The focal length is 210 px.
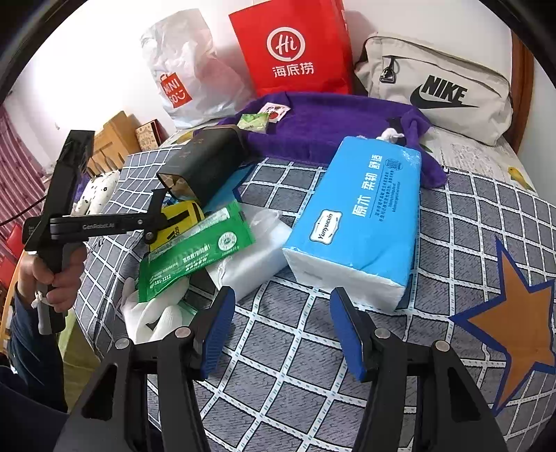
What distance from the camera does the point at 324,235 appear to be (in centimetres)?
14.1

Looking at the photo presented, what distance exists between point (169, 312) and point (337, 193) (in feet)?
0.566

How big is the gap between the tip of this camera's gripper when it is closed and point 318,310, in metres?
0.052

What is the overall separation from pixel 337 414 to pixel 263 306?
110 mm

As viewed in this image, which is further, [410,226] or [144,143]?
[144,143]

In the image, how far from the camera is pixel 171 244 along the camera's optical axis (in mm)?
184

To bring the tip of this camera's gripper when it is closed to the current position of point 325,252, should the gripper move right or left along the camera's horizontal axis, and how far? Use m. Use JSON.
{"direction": "right", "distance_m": 0.026}

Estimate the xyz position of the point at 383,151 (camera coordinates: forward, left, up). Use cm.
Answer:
(17.8, -9.7, 8.2)

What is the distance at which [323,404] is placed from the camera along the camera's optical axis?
0.389 ft

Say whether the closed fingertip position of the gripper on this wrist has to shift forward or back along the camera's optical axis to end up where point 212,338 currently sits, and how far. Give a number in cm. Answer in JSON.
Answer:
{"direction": "back", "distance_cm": 5.2}

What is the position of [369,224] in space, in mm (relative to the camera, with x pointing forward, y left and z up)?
(136, -59, 9)

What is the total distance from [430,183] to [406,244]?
14.8 centimetres

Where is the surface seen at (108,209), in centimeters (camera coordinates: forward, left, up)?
(35.8, 38.7, 6.1)

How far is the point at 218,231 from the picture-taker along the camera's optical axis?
0.179 m

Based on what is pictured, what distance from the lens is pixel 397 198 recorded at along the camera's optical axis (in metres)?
0.143

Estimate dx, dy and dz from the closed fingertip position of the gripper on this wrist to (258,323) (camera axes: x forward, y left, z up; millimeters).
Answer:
(43, 22, -37)

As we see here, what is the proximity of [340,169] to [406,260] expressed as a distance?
99mm

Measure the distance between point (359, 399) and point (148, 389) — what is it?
19.6 centimetres

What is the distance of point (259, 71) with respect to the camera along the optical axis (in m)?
0.389

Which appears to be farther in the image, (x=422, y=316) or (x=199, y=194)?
(x=199, y=194)

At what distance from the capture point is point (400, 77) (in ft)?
0.882

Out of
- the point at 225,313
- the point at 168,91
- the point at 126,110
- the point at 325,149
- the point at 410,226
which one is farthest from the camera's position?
the point at 126,110

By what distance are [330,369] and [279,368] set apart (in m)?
0.040

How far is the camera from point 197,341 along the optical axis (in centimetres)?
7.1

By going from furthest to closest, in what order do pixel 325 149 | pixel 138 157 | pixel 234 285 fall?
1. pixel 138 157
2. pixel 325 149
3. pixel 234 285

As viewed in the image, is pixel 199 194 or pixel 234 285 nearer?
pixel 234 285

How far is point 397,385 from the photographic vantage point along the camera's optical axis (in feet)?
0.157
